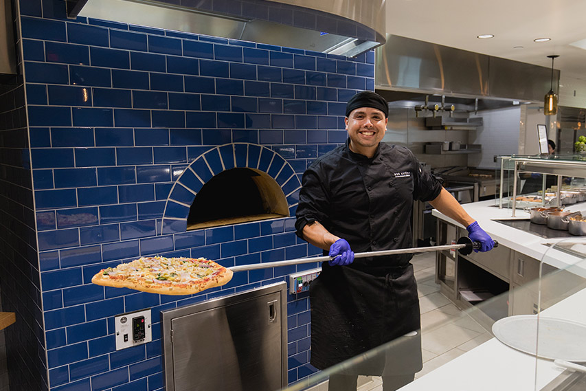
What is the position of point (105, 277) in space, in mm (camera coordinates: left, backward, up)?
(720, -1730, -317)

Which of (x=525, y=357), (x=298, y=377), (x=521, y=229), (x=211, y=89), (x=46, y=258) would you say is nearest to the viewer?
(x=525, y=357)

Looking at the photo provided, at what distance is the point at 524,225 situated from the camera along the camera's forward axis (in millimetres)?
3731

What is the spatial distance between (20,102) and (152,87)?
0.58 m

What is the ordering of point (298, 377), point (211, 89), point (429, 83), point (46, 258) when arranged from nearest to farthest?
point (46, 258)
point (211, 89)
point (298, 377)
point (429, 83)

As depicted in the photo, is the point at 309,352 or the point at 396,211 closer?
the point at 396,211

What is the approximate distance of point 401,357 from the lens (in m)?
2.50

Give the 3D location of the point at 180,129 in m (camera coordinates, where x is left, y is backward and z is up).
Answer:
(0.60, -2.38, 0.35)

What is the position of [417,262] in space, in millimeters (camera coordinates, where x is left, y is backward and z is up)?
(-1686, -5916, -912)

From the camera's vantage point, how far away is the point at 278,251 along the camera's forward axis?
9.15ft

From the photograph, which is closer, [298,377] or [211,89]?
[211,89]

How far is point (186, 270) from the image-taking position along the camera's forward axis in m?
1.90

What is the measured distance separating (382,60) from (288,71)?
1.79m

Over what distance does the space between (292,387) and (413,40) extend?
11.2 ft

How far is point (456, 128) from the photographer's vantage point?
23.0ft

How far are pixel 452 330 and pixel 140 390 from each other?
262 centimetres

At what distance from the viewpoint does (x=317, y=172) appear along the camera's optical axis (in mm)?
2358

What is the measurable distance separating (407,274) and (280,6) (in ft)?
4.83

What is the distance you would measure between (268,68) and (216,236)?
1.04m

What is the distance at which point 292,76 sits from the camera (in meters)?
2.74

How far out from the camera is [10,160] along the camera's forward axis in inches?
93.5

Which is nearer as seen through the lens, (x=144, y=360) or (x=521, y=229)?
(x=144, y=360)

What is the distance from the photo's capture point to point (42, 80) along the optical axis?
2018 millimetres
